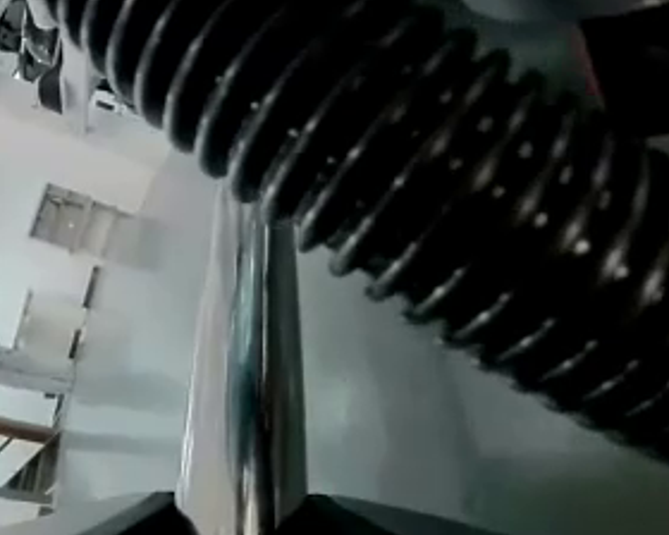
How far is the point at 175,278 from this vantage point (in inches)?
19.42

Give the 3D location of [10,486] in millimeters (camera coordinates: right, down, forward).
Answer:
(-2885, 1997, 2072)

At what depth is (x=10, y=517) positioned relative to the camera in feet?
4.151

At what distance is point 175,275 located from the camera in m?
0.498

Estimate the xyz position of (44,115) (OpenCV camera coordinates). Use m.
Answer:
(-0.860, -0.511, 0.860)

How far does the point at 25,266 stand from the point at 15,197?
97.9cm

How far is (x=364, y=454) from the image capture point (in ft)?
0.483

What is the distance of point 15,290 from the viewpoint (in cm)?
343.1

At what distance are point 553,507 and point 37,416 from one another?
17.266 feet

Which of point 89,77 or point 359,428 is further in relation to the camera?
point 89,77

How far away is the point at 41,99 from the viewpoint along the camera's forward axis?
66.4cm

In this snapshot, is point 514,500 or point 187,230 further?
point 187,230

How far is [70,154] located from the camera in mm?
946

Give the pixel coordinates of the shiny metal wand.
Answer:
[247,414]

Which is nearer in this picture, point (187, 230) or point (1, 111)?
point (187, 230)

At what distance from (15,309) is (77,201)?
1685mm

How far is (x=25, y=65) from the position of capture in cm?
111.0

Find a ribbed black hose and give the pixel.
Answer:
(481, 199)

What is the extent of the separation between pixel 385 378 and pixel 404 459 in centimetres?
3.6
